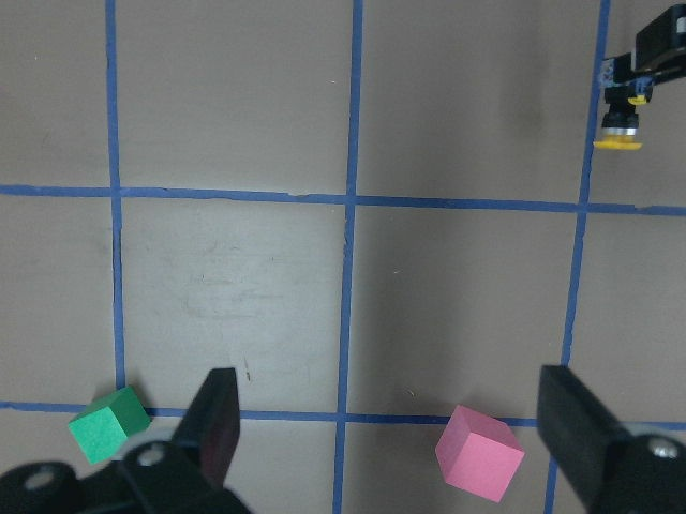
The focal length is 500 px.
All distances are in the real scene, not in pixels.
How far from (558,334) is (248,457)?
0.36 m

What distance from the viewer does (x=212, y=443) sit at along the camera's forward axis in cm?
11.8

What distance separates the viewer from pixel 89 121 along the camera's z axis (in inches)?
19.47

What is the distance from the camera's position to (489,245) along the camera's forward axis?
1.696ft

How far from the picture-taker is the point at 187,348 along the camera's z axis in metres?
0.53

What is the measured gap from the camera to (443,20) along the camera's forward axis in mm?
486

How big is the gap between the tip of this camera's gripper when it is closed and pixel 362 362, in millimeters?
382

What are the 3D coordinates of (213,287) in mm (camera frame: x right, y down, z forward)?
(-143, 33, 520)

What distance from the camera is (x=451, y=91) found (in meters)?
0.49

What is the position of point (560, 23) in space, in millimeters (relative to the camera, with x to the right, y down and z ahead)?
(203, -227, 487)

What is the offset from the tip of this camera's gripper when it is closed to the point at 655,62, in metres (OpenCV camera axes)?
(0.188, -0.165, 0.168)

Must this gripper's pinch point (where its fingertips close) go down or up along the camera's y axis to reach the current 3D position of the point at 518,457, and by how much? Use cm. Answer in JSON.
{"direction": "down", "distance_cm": 15.7}

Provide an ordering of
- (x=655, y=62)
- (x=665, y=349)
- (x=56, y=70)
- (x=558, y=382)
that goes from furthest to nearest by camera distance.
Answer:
(x=665, y=349), (x=56, y=70), (x=655, y=62), (x=558, y=382)

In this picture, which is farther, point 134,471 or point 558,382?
point 558,382

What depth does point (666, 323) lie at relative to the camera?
0.53 meters

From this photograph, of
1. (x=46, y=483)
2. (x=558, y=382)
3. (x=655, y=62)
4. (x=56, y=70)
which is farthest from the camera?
(x=56, y=70)

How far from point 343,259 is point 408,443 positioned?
0.707 feet

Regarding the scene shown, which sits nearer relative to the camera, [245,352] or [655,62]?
[655,62]

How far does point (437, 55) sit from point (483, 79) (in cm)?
5.2

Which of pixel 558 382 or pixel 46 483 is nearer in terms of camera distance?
pixel 46 483

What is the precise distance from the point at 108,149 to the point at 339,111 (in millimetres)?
233

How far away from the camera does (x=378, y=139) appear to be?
0.50 m

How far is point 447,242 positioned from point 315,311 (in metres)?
0.15

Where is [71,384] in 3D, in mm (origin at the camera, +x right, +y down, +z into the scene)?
(-299, 138, 534)

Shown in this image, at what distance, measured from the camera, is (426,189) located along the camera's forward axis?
1.666 feet

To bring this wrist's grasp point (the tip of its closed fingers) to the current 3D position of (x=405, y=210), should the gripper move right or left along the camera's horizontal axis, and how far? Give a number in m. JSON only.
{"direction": "right", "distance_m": 0.044}

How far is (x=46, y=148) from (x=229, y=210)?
0.626ft
